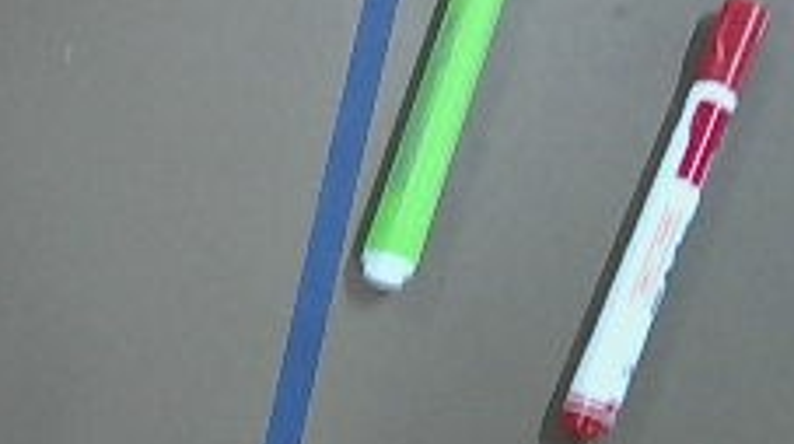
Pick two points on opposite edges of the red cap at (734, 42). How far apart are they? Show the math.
Physical size ≈ 2.9 cm
Opposite edges: (719, 82), (751, 0)
Size in pixels = √((751 − 719)² + (82 − 0)²) = 88 px
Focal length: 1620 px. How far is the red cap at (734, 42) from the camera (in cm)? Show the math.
Distance from the camera = focal length × physical size ÷ size in pixels = 1620 × 2.9 ÷ 88 = 53.4 cm
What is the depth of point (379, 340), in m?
0.46
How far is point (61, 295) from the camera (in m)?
0.43
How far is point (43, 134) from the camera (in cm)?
43.4
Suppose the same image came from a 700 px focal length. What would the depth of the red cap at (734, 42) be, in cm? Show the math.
Distance from the camera = focal length × physical size ÷ size in pixels = 700 × 2.9 ÷ 88 = 23.1 cm
